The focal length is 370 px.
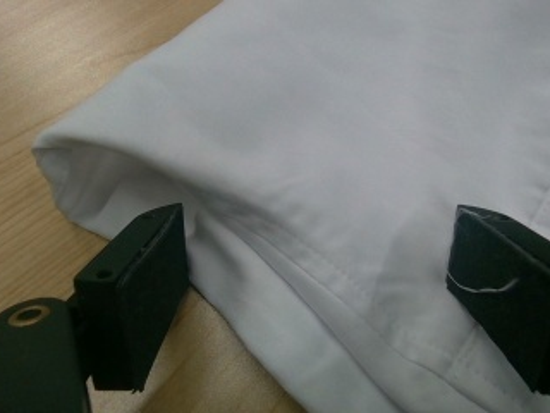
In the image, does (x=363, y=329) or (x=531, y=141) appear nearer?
(x=363, y=329)

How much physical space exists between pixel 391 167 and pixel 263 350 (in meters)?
0.057

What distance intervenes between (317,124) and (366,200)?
0.025 meters

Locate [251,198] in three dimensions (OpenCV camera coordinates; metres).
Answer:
(-0.005, -0.002, 0.088)

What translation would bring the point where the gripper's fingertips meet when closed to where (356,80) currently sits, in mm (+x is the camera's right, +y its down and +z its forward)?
(12, -46, 1)

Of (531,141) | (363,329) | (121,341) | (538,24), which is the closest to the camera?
(121,341)

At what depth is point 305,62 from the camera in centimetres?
11.2

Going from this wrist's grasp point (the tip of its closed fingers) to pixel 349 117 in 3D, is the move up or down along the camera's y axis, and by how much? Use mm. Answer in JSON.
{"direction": "up", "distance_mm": 33}

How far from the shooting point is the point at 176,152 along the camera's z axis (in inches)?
3.44

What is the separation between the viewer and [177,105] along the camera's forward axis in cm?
9.2

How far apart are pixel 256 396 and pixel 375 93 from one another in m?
0.090

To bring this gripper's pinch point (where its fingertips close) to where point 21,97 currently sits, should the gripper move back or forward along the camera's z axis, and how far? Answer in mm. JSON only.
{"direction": "forward", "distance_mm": 23}

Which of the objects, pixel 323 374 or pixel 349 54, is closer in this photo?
pixel 323 374

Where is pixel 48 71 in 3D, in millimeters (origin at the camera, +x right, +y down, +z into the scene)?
(-86, -51, 143)

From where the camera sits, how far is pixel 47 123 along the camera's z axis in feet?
0.429

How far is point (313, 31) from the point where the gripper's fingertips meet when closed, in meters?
0.064

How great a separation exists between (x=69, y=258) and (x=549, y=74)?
163 mm

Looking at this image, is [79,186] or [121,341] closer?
[121,341]

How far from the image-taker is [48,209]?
0.377 feet

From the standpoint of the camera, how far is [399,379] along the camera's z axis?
0.078 meters

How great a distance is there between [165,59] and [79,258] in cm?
6.0

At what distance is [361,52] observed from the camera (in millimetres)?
121

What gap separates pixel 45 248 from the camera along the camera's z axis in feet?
0.356

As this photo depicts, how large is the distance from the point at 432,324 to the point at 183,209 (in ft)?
0.205

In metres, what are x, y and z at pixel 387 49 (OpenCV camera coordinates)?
(0.038, -0.053, 0.124)

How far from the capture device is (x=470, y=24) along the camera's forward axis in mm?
134

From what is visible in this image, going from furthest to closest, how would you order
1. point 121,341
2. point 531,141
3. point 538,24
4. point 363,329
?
point 538,24, point 531,141, point 363,329, point 121,341
